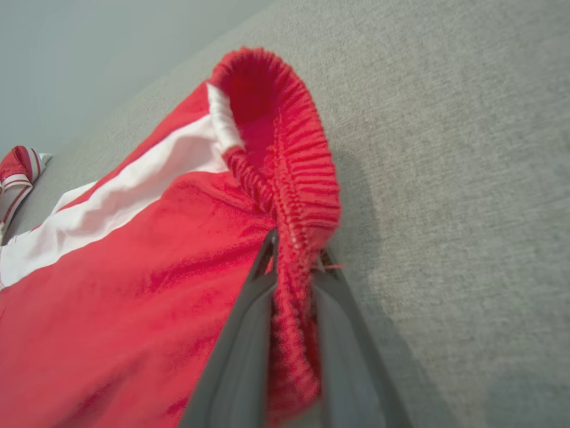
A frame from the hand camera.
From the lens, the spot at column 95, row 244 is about 0.168 m away.
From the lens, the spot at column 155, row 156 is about 0.126 m away.
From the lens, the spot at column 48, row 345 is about 0.157 m away.
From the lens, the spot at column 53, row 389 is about 0.133 m away.
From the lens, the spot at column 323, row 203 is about 0.087 m away.
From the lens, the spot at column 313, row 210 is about 0.086 m away.
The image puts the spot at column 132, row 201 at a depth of 0.149 m.
